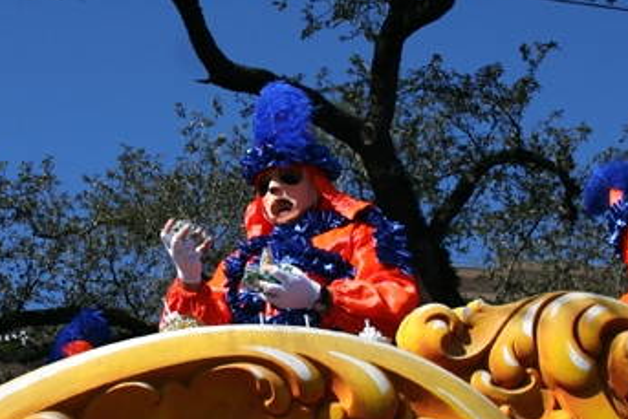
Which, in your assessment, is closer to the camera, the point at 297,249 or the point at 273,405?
the point at 273,405

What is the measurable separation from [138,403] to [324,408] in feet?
1.20

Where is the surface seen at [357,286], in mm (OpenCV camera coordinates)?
(115, 205, 3289)

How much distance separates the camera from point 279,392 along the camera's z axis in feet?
7.63

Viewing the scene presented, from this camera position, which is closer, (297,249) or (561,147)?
(297,249)

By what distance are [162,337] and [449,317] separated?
2.08 feet

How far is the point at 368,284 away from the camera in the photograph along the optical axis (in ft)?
10.9

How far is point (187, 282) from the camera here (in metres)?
3.52

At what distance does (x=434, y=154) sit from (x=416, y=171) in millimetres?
211

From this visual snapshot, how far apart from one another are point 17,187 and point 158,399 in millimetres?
8601

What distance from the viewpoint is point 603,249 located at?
1129 centimetres

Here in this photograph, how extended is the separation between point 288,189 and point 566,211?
7547 millimetres

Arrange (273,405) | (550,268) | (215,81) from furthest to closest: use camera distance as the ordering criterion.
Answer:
(550,268)
(215,81)
(273,405)

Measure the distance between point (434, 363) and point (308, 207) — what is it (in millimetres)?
1293

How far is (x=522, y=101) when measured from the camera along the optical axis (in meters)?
10.6

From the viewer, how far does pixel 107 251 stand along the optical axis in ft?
36.1

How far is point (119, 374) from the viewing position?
2256mm

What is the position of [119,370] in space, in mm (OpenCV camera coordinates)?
(-363, 303, 2260)

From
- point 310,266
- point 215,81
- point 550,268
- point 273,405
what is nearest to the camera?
point 273,405

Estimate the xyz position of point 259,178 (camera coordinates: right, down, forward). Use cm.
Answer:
(-17, -10, 382)

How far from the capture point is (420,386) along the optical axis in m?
2.42

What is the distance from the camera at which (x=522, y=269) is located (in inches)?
469
